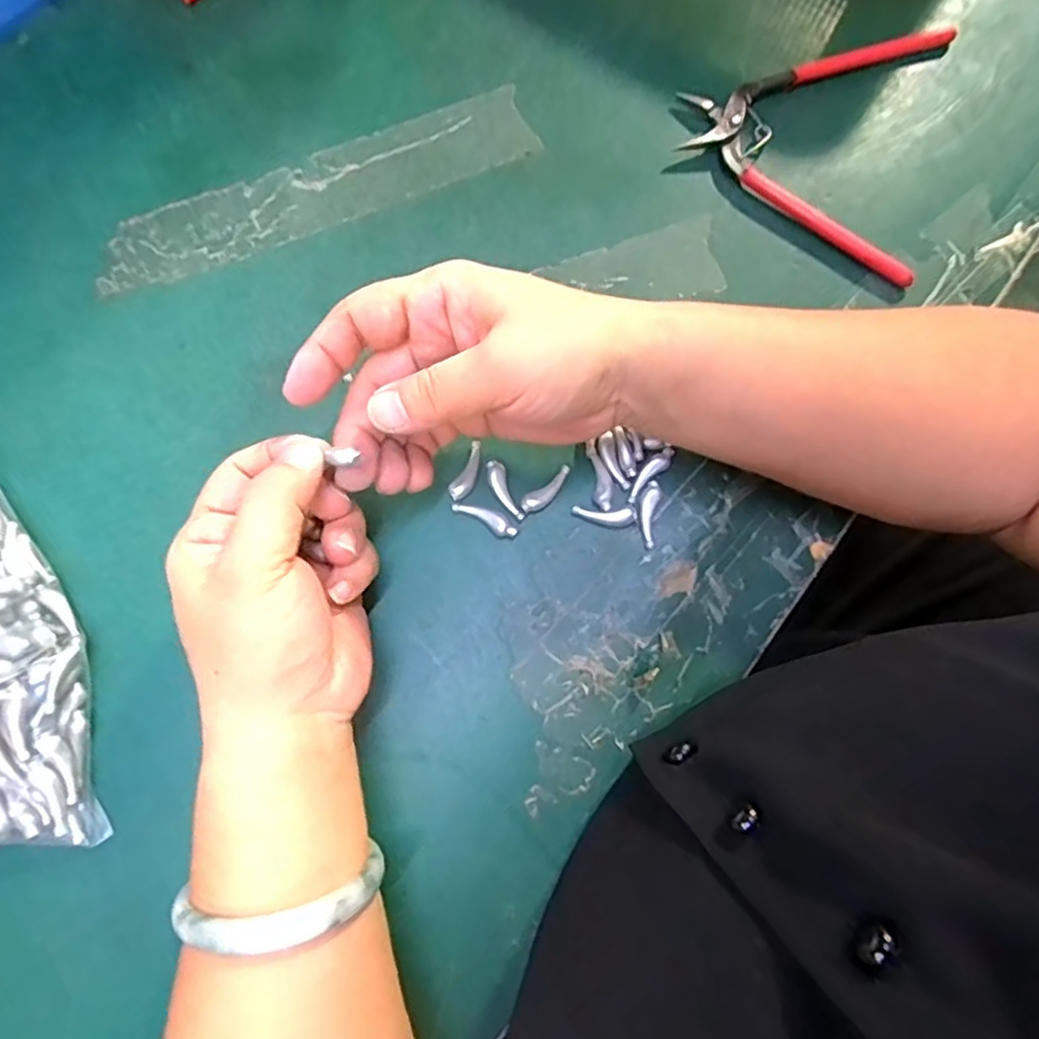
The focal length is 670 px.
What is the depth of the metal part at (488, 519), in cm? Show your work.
Opposite edges: (455, 502), (515, 536)
Actual span across the view ≈ 3.1 cm
Span in pixels = sqrt((515 - 455)^2 + (536 - 502)^2) = 69 px
Distance from the camera = focal length * actual span / span in pixels = 670 * 3.1 / 69 = 30.1 cm
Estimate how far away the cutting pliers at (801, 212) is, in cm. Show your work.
Opposite edges: (677, 148), (955, 28)
Actual span across the view ≈ 16.3 cm
Span in pixels = sqrt((955 - 677)^2 + (148 - 28)^2) = 303 px
Distance from the camera = focal length * actual span / span in pixels = 670 * 16.3 / 303 = 36.0 cm
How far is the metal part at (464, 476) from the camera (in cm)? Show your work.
Opposite edges: (481, 443), (451, 499)
Actual span across the view ≈ 2.9 cm
Span in pixels = sqrt((481 - 451)^2 + (499 - 443)^2) = 64 px
Distance from the camera = focal length * actual span / span in pixels = 670 * 2.9 / 64 = 30.4 cm
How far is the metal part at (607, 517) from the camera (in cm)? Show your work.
Opposite edges: (571, 513), (635, 514)
Actual span across the view ≈ 2.9 cm
Span in pixels = sqrt((635 - 571)^2 + (514 - 513)^2) = 64 px
Distance from the camera = focal length * actual span / span in pixels = 670 * 2.9 / 64 = 30.4 cm
